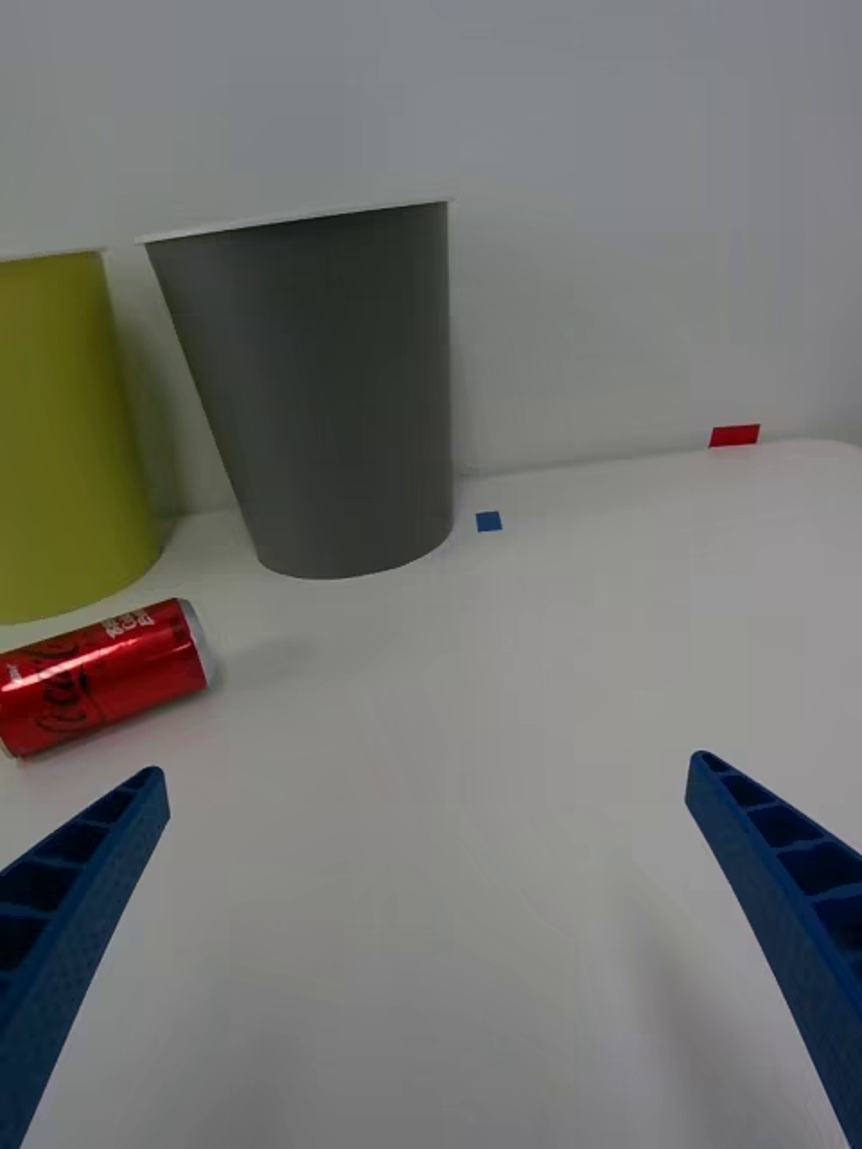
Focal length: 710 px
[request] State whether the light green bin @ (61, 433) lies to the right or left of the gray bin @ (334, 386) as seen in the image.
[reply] left
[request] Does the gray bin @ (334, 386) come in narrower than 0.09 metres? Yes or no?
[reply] no
